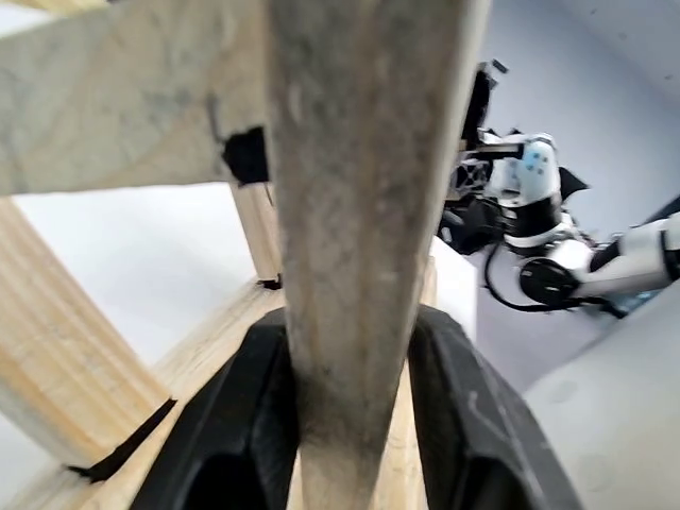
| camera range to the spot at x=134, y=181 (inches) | 2.5 |
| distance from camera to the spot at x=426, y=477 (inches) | 2.8 |
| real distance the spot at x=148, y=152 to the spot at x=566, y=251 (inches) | 16.7 |
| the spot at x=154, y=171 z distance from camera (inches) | 2.5 |
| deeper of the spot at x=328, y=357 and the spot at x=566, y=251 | spot at x=566, y=251 |
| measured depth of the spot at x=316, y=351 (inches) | 2.4 |
